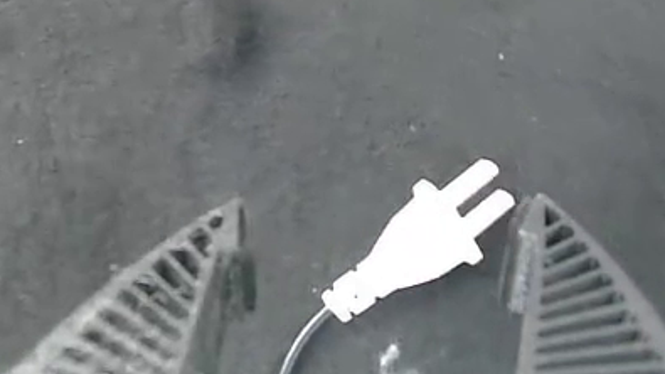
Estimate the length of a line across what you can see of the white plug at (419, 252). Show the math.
Actual size ≈ 2.0 cm
Endpoints: (400, 210), (432, 280)
Size in pixels = √((432 - 400)² + (280 - 210)²) = 77 px
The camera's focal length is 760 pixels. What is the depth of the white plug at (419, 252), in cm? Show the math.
Distance from the camera = focal length × actual size / size in pixels = 760 × 2.0 / 77 = 19.7 cm
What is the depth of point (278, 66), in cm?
21.9
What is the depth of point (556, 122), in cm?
20.8
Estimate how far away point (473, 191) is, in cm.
19.8
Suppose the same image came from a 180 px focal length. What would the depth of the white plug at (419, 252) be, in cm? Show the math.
Distance from the camera = focal length × actual size / size in pixels = 180 × 2.0 / 77 = 4.7 cm
